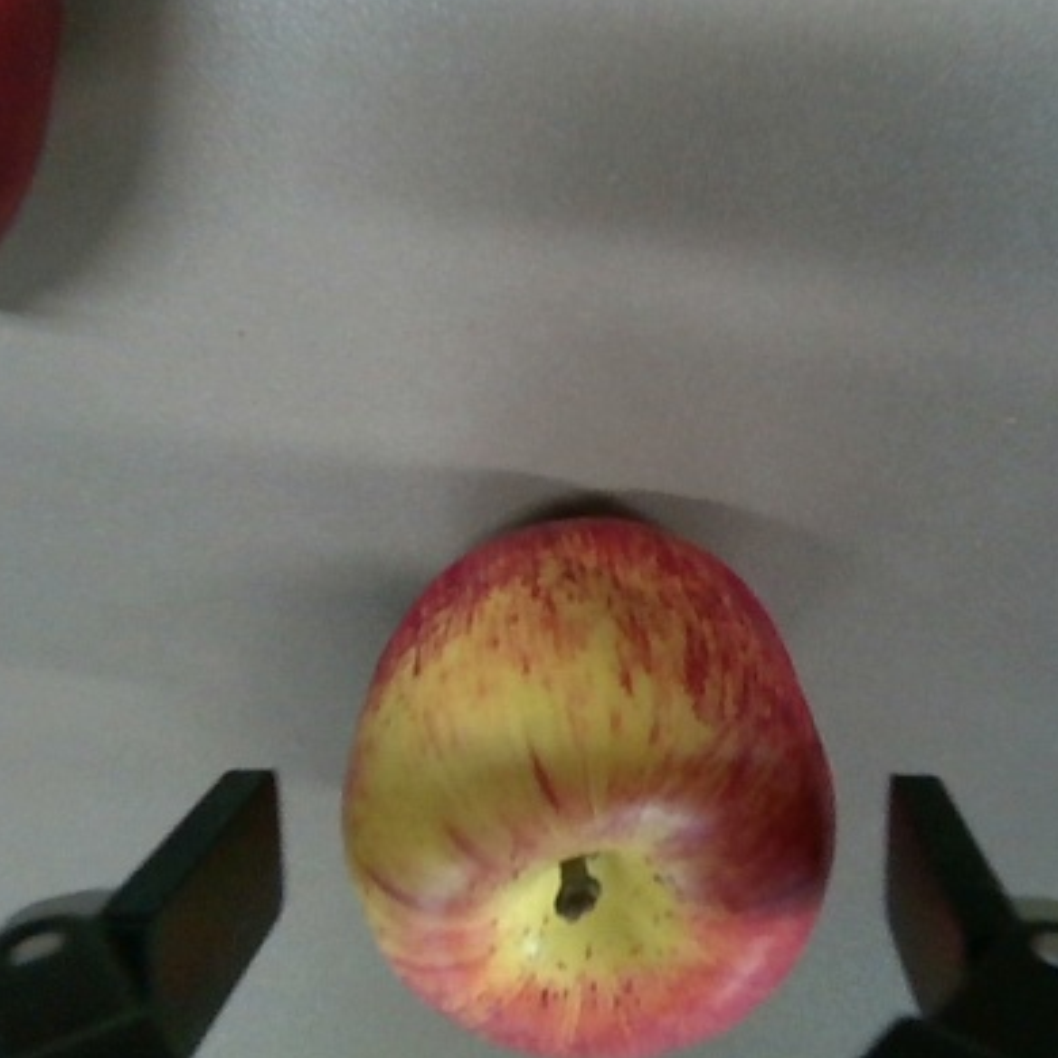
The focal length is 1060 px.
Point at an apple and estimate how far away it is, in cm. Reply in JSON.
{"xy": [590, 782], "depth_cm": 13.0}
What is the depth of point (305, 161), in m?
0.163
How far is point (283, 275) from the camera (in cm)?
17.0
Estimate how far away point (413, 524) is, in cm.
18.8
